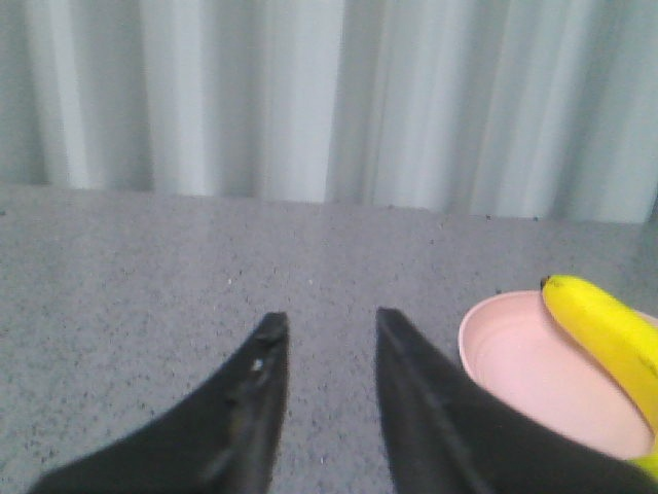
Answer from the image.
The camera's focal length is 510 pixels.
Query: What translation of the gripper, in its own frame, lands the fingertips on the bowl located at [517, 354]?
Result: 0.148m to the right, 0.158m down and 0.234m forward
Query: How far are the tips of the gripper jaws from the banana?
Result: 0.320m
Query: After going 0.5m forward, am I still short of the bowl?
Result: No
